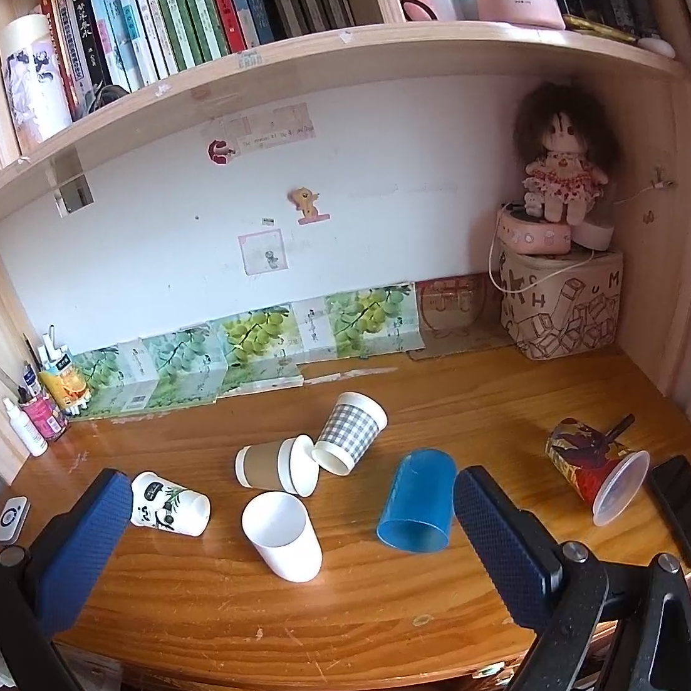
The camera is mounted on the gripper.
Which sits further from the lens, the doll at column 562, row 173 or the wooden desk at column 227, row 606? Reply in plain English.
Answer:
Looking at the wooden desk at column 227, row 606 and the doll at column 562, row 173, the one further back is the doll.
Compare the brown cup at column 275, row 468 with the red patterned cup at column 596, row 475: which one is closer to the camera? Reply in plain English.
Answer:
Comparing how far the brown cup at column 275, row 468 and the red patterned cup at column 596, row 475 are from the camera, the nearer is the red patterned cup.
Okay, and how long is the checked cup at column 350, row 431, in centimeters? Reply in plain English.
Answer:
The physical length of the checked cup at column 350, row 431 comes to roughly 10.3 cm.
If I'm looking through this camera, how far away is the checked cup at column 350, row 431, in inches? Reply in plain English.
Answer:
The depth of the checked cup at column 350, row 431 is 17.4 in.
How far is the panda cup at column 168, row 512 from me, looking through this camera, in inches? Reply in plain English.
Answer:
In camera coordinates, the panda cup at column 168, row 512 has a depth of 15.9 in.
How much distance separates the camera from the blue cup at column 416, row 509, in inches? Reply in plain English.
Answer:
The blue cup at column 416, row 509 is at a depth of 12.9 in.
